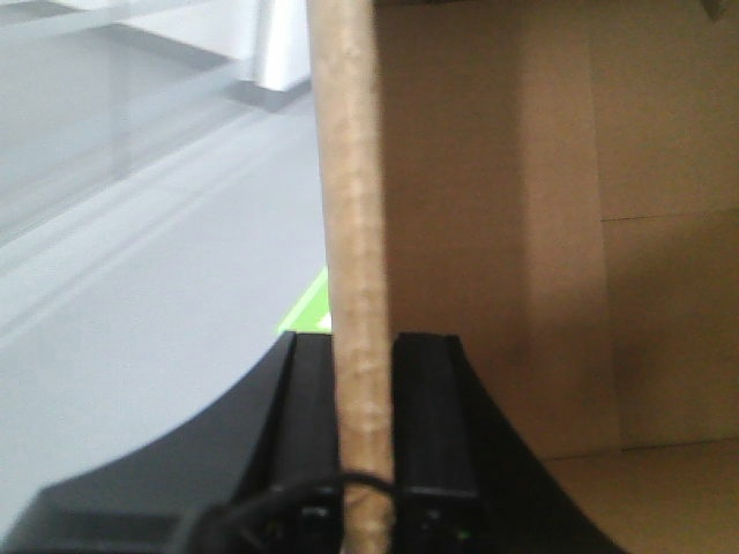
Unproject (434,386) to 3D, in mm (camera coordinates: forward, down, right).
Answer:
(96, 23, 13)

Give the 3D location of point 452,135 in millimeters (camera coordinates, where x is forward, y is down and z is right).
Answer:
(310, -63, 52)

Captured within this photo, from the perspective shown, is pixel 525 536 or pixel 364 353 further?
pixel 364 353

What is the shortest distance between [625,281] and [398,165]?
0.465 feet

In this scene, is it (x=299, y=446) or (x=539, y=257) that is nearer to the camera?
(x=299, y=446)

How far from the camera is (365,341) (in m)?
0.091

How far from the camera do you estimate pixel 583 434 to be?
324mm

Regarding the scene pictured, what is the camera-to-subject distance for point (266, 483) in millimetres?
78

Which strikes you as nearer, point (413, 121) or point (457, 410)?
point (457, 410)

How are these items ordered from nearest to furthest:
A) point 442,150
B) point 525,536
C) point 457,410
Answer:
point 525,536 → point 457,410 → point 442,150

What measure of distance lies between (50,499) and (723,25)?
0.388 meters

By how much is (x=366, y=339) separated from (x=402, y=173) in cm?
23.5

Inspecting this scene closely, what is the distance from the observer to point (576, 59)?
0.322m

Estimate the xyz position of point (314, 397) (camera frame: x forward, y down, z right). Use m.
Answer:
(0.096, 0.025, -0.007)

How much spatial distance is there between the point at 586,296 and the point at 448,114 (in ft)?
0.416

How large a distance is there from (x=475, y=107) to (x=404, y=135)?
0.040 meters

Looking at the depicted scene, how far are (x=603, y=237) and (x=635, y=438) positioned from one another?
0.115 m

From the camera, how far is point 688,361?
1.066 feet

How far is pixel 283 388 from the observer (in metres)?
0.097

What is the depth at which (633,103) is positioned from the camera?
0.318 meters

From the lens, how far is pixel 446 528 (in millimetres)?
74

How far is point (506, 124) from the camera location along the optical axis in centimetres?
31.2

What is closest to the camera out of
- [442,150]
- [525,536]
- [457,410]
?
[525,536]
